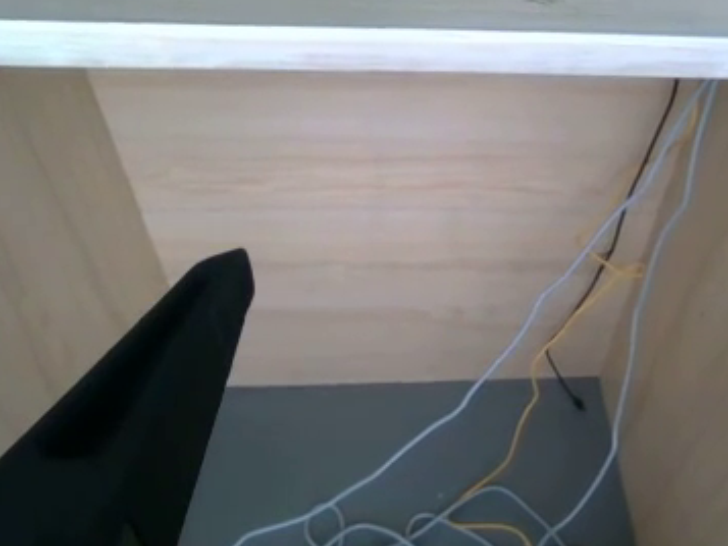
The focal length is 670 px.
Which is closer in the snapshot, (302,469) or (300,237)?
(300,237)

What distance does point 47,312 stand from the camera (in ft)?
2.55

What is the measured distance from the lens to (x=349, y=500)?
3.821ft

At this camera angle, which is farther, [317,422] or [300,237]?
[317,422]

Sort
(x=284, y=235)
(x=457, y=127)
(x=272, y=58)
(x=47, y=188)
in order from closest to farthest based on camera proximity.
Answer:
(x=272, y=58)
(x=47, y=188)
(x=457, y=127)
(x=284, y=235)

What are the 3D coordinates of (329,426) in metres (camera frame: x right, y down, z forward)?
(-0.055, 0.281, 1.256)

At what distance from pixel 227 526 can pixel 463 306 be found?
532mm

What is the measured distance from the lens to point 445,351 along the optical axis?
1.23m

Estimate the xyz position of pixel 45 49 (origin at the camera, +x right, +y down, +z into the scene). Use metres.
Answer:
(-0.109, -0.078, 0.262)

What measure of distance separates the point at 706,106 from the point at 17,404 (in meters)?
0.83

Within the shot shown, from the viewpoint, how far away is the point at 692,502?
86.4 centimetres

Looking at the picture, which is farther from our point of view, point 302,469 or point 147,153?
point 302,469

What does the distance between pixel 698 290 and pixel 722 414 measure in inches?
6.48

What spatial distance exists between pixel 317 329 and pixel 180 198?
32.8 centimetres

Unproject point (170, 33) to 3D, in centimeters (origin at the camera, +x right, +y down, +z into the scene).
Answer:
(-6.5, -8.3, 25.4)

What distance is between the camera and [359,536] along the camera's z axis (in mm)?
1123

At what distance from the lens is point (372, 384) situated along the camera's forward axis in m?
1.31

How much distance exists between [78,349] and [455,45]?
2.332 feet

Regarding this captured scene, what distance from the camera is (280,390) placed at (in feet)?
4.31

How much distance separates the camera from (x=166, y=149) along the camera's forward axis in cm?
95.1

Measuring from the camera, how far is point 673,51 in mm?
246

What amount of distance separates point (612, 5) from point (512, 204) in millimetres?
726

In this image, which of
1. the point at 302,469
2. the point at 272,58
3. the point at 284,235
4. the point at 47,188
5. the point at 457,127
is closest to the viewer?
the point at 272,58
